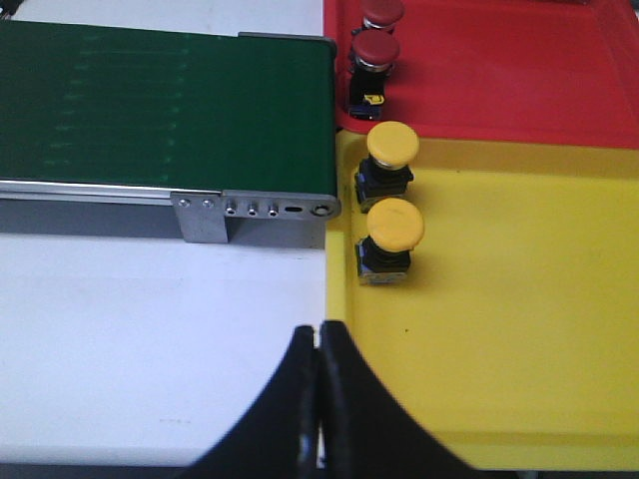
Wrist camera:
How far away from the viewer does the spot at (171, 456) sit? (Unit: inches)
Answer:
About 12.2 inches
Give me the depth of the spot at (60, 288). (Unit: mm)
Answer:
About 357 millimetres
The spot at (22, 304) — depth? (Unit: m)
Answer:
About 0.350 metres
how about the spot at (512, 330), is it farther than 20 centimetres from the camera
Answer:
Yes
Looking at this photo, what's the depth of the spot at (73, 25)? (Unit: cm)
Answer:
About 38.6 centimetres
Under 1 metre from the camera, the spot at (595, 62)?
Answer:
Yes
